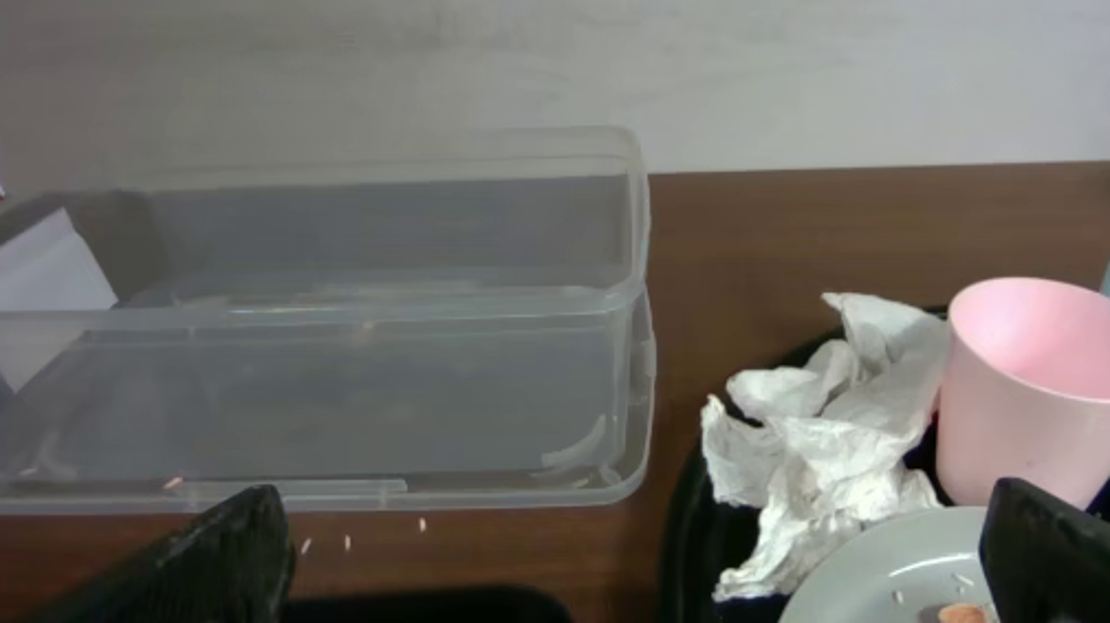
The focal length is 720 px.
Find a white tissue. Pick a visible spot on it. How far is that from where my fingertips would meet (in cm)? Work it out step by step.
Where the fingertips would meet: pixel (637, 520), depth ≈ 9.5 cm
White tissue: pixel (809, 465), depth ≈ 28.5 cm
Ahead = object depth - fingertip depth = 28.5 - 9.5 = 19.0 cm
Right of the fingertips ≈ 6.7 cm
Down from the fingertips ≈ 4.5 cm
Distance = sqrt(ahead^2 + right^2 + down^2) = sqrt(19.0^2 + 6.7^2 + 4.5^2) = 20.6 cm
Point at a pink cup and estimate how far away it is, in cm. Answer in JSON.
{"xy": [1064, 364], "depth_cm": 29.8}
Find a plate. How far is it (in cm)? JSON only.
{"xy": [908, 571], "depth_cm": 26.7}
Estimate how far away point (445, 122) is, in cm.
59.7
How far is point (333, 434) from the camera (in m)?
0.309
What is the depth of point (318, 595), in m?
0.279
